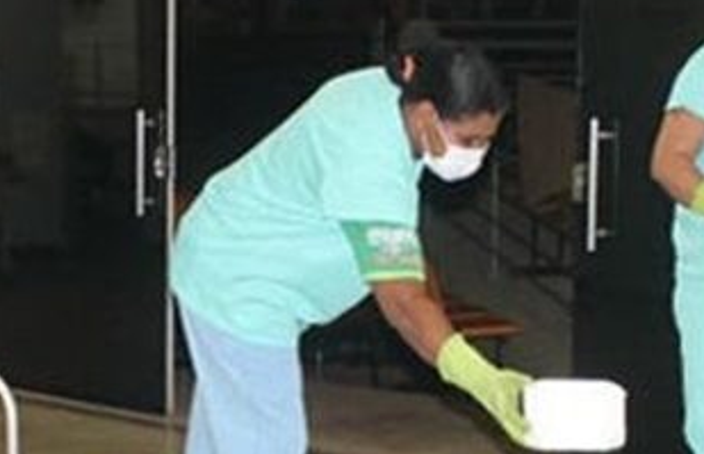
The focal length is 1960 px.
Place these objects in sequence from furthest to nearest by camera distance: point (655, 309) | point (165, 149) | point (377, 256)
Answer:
point (165, 149)
point (655, 309)
point (377, 256)

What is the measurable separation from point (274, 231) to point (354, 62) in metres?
3.67

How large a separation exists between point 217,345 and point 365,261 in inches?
19.1

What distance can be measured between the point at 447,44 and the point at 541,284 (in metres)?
4.95

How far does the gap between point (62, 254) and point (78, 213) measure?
18 centimetres

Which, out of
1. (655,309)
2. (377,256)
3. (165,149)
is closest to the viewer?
(377,256)

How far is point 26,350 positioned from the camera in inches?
295

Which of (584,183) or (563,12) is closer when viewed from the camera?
(584,183)

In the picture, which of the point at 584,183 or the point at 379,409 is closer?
the point at 584,183

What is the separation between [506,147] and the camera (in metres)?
8.09

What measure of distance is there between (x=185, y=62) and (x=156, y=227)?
2.01 feet

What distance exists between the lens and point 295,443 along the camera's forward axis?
12.2 feet

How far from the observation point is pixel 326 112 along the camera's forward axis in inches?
138

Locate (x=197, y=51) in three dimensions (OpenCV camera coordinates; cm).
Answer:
(-57, -65, 726)

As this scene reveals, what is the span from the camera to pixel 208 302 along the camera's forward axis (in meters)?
3.69

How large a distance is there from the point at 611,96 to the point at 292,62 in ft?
7.45

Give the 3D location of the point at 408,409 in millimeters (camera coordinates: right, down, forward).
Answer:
(216, 691, 7420)

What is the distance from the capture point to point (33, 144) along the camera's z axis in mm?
7422

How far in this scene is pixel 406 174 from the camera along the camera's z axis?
11.1 ft

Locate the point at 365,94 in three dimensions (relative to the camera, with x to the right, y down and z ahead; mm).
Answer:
(24, -231, 3451)

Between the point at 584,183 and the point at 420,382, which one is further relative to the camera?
the point at 420,382

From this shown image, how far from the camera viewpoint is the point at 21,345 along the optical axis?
295 inches

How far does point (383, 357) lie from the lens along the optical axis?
8.14m
